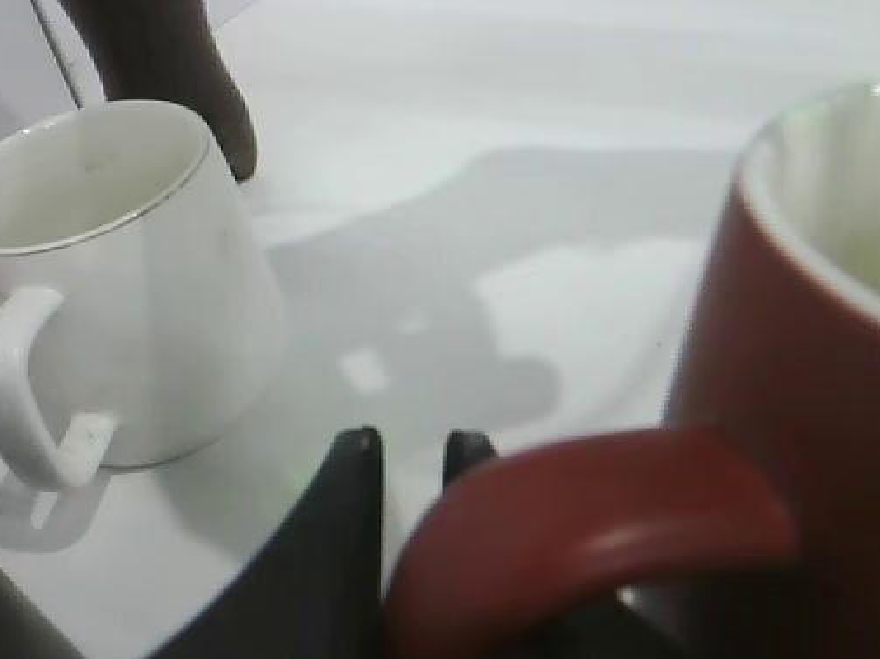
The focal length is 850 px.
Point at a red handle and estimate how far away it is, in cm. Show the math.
Pixel: (583, 527)
Edge pixels: (388, 620), (752, 463)
Apparent size = sqrt((752 - 388)^2 + (620 - 463)^2) = 396 px
Real size ≈ 3.4 cm
Distance from the camera = focal length * real size / apparent size = 850 * 3.4 / 396 = 7.3 cm
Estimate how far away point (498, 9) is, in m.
0.509
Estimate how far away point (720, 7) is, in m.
0.462
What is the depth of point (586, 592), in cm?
6.5
